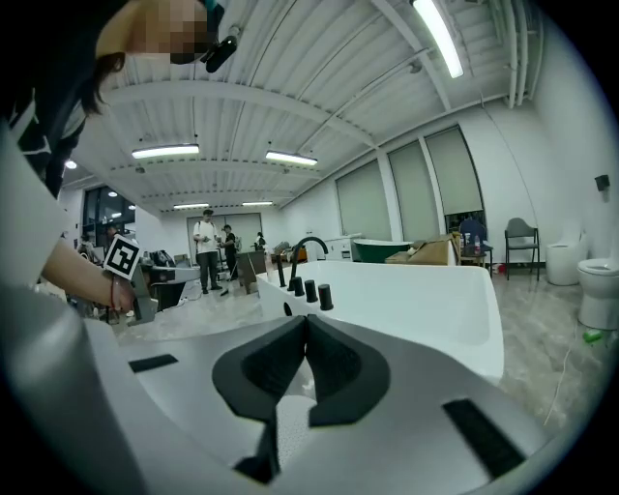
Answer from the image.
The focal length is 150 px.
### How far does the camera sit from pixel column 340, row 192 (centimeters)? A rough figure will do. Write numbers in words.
four hundred twenty-seven centimetres

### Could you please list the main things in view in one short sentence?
A white bathtub with a black faucet, a toilet, a chair, some boxes, several people and ceiling lights are in view.

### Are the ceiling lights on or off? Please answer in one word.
On

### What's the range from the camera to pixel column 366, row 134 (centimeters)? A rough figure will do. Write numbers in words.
two hundred sixty centimetres

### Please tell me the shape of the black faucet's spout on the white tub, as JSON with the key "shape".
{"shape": "curved"}

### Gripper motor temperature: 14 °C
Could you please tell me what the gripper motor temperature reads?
It reads 14 °C.

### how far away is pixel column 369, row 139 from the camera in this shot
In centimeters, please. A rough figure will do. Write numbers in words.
two hundred sixty-nine centimetres

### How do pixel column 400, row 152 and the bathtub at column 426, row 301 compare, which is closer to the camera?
the bathtub at column 426, row 301

